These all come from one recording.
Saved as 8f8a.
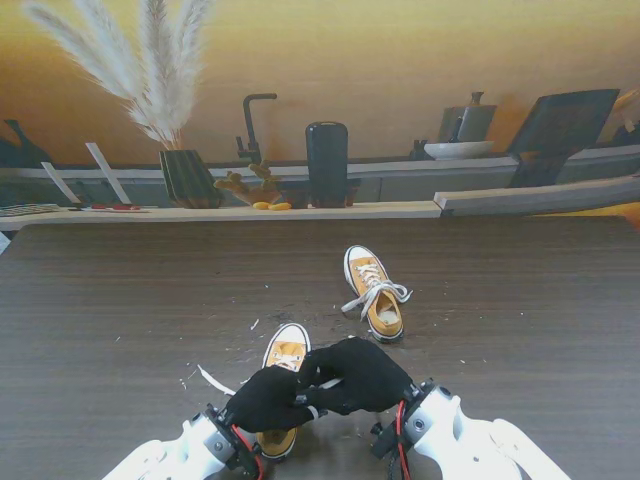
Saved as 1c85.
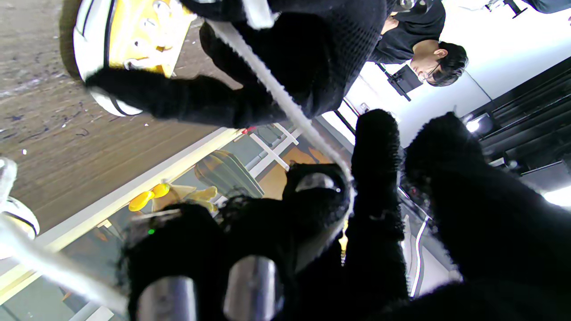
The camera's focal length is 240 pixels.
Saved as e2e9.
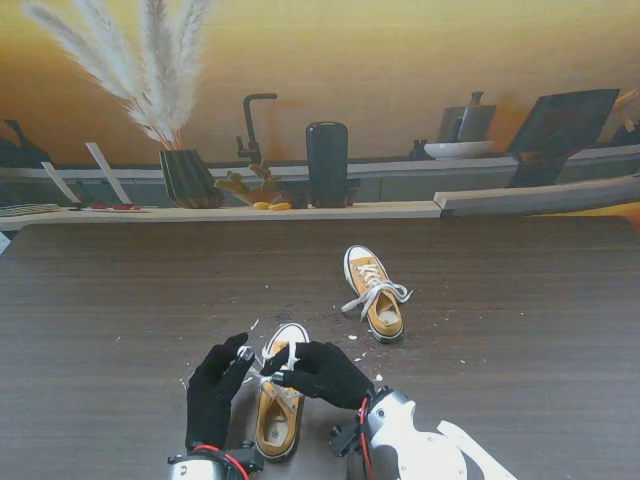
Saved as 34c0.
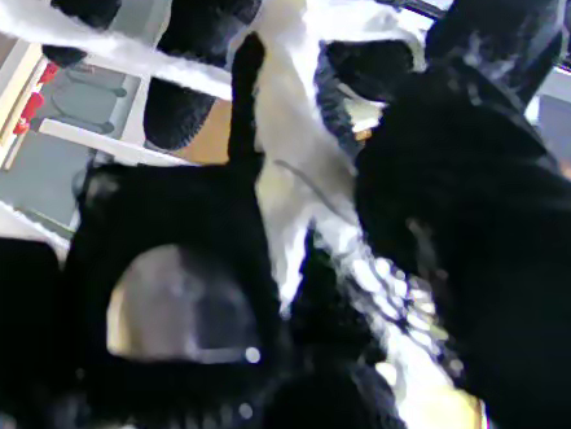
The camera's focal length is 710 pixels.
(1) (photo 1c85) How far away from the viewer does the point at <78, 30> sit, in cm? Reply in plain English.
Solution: About 17.5 centimetres from the camera.
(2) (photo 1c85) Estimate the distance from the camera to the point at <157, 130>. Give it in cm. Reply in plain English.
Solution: Maybe 41.4 centimetres.
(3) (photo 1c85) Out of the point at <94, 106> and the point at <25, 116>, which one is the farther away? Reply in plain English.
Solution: The point at <94, 106>, it's more distant.
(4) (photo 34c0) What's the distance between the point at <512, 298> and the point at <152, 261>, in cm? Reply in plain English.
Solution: Around 3.1 centimetres, point to point.
